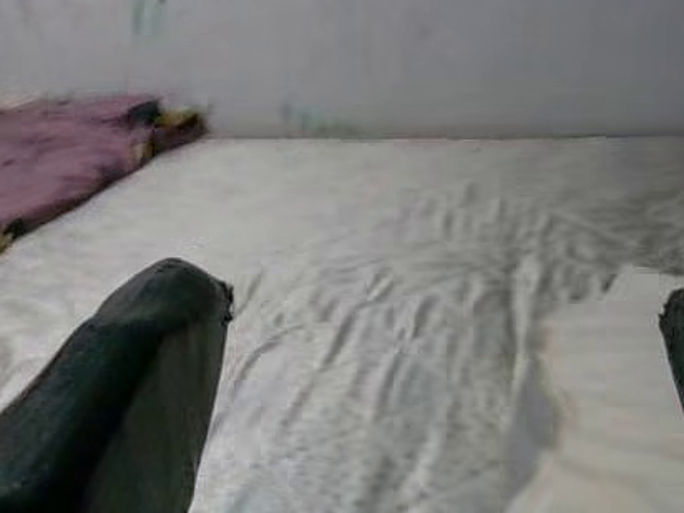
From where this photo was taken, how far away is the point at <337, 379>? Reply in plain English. From the look of it, the point at <337, 379> is 26.5 inches from the camera.
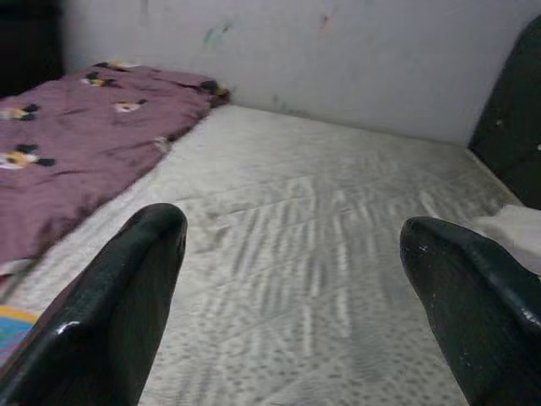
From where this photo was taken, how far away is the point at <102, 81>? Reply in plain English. From the look of it, the point at <102, 81> is 54.8 inches from the camera.
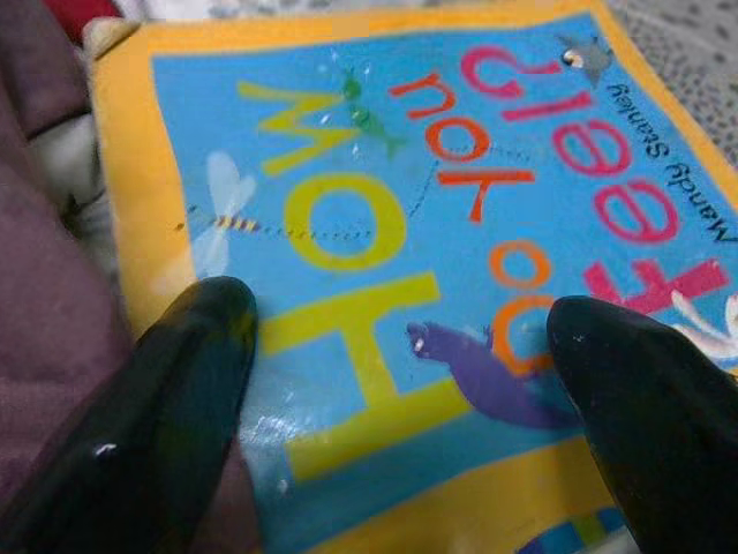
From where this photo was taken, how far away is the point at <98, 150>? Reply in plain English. From the look of it, the point at <98, 150> is 4.7 inches from the camera.
